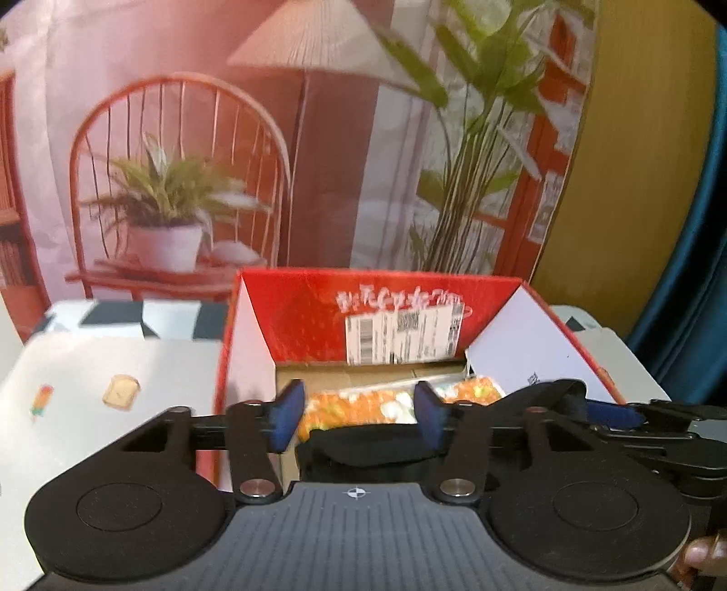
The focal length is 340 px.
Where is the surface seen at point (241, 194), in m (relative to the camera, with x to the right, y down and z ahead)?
(-0.181, -0.170, 0.479)

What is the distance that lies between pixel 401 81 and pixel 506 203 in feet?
0.933

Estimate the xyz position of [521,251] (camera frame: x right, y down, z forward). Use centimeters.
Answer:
(32.5, -10.7, 61.5)

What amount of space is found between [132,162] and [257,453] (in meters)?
0.531

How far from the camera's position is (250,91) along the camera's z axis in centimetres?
38.8

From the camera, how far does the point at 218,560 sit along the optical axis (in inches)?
1.51

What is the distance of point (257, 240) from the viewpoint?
1.737 feet

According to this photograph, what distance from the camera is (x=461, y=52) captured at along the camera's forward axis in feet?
1.277

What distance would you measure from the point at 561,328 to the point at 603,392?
8.0 centimetres

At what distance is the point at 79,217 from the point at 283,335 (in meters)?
0.462

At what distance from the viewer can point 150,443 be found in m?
0.075

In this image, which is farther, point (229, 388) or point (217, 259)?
point (217, 259)

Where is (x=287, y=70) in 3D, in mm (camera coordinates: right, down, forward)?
(-99, -325, 380)

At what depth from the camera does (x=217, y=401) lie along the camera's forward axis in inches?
6.69

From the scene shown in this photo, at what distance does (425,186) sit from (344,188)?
132 mm

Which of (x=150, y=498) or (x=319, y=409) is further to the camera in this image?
(x=319, y=409)

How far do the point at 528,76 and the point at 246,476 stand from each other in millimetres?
622

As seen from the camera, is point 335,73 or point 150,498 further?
point 335,73

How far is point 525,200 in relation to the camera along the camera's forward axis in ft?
1.808

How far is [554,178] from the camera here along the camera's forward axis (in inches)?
20.77

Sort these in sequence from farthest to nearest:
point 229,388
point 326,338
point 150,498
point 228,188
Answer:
point 228,188, point 326,338, point 229,388, point 150,498

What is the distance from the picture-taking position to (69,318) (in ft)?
1.178

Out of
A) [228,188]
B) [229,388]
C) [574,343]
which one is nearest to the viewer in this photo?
[229,388]
